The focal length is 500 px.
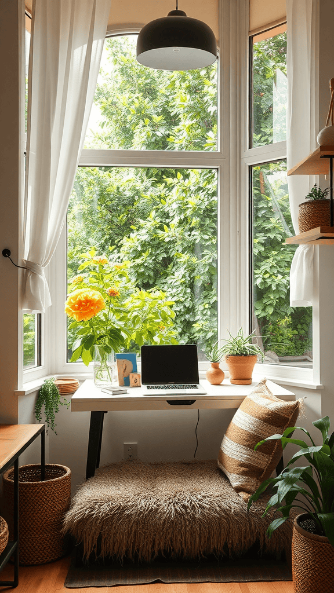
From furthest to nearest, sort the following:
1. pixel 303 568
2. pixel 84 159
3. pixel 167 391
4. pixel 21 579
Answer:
pixel 84 159, pixel 167 391, pixel 21 579, pixel 303 568

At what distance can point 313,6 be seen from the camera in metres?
2.73

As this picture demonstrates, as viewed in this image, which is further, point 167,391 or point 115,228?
point 115,228

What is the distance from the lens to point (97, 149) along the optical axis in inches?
125

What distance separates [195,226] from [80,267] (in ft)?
2.61

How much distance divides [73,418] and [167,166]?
1.69m

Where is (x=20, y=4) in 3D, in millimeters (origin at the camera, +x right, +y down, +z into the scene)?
(-774, -1537, 2625)

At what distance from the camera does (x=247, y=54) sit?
125 inches

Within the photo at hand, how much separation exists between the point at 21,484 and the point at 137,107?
2.31 metres

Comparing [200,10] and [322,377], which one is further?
[200,10]

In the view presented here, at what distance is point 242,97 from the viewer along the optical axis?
3.21 m

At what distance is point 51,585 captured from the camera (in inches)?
85.7

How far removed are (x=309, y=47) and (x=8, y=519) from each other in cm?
292

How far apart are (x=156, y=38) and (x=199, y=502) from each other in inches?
81.2

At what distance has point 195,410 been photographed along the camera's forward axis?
10.1ft

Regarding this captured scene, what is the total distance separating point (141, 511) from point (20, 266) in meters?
1.37

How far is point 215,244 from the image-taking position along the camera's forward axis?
10.8 feet

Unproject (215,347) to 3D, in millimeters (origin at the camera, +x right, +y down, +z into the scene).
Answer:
(297, 307, 3020)

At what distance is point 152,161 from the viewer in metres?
3.21

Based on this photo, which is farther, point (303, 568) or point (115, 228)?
point (115, 228)

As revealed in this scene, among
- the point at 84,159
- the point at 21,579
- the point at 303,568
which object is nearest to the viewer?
the point at 303,568

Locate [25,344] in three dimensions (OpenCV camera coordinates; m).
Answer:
(-0.82, 0.28, 2.90)

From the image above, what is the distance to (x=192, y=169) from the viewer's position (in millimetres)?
3275
